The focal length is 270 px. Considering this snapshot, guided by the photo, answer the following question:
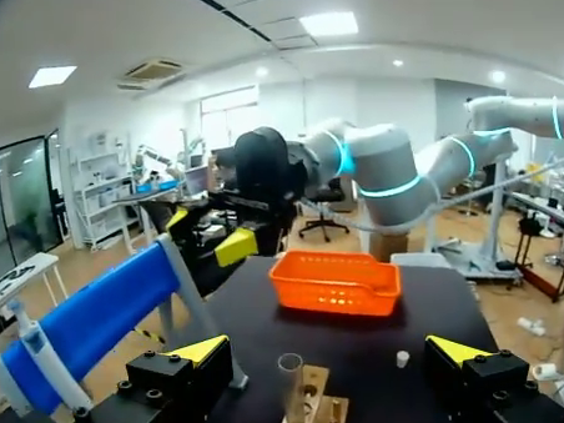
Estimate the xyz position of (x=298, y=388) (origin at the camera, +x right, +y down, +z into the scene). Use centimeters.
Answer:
(1.0, 15.5, 19.6)

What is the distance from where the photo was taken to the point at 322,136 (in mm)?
411

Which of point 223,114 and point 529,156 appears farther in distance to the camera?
point 223,114

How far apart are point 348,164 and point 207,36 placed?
10.879 ft

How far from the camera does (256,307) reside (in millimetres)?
612

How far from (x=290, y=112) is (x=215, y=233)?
3.600m

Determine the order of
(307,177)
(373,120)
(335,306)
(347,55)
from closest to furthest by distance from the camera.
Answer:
1. (307,177)
2. (335,306)
3. (347,55)
4. (373,120)

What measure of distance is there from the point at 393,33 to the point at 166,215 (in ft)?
11.041

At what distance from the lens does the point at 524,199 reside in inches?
65.21

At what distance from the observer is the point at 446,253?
6.774ft

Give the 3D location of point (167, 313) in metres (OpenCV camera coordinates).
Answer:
(-0.194, 0.160, 0.386)

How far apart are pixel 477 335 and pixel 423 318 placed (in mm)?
133

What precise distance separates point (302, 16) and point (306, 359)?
3128 millimetres

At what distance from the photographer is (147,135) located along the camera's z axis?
4954mm

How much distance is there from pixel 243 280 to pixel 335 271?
10.53 inches

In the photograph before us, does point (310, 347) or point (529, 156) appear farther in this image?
point (529, 156)

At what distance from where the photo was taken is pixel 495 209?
70.67 inches

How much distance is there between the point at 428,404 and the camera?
28.1 centimetres

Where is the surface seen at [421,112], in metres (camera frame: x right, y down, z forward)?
(2.661, -2.064, 4.506)

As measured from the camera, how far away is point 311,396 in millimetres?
287

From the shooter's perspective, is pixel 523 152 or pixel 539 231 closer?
pixel 539 231

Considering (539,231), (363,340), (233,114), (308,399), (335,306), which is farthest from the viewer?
(233,114)

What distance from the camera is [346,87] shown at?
4815 millimetres
